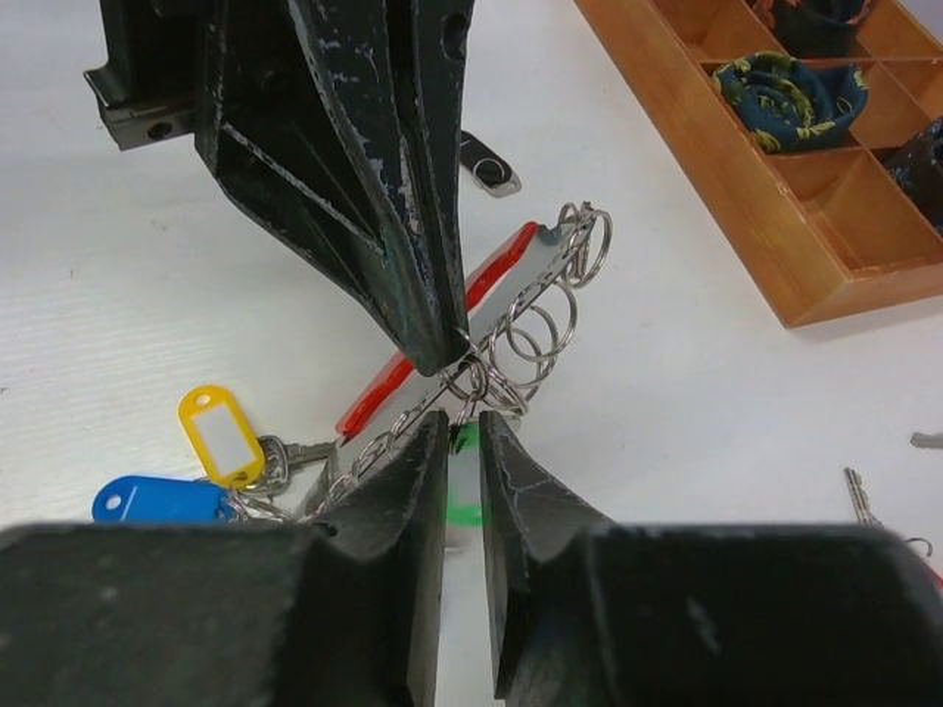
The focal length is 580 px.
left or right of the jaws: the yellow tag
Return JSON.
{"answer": "left"}
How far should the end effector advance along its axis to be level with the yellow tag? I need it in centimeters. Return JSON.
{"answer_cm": 4}
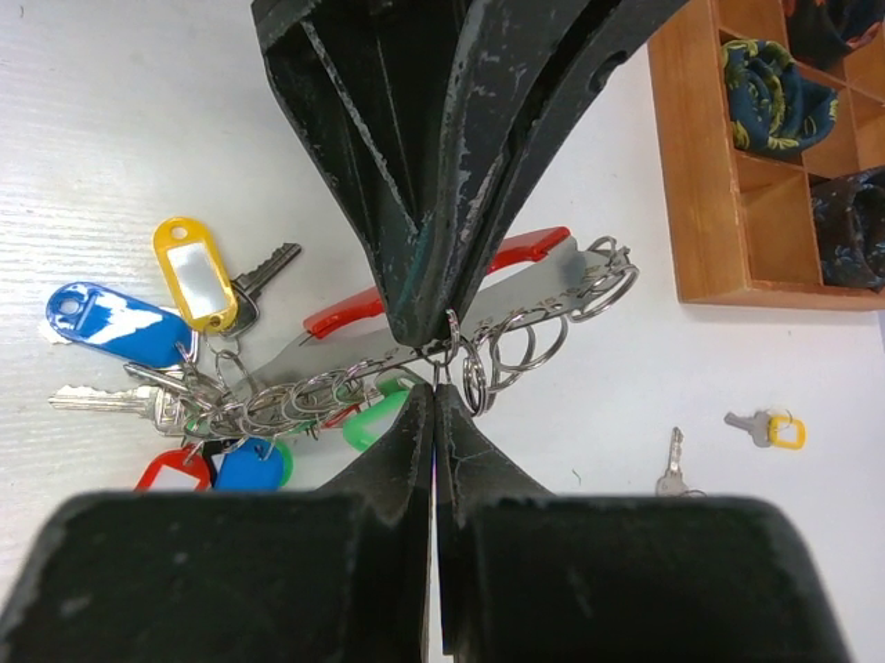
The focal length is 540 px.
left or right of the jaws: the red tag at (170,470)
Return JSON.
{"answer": "left"}
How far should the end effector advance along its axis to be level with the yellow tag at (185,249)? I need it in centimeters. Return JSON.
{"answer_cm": 8}
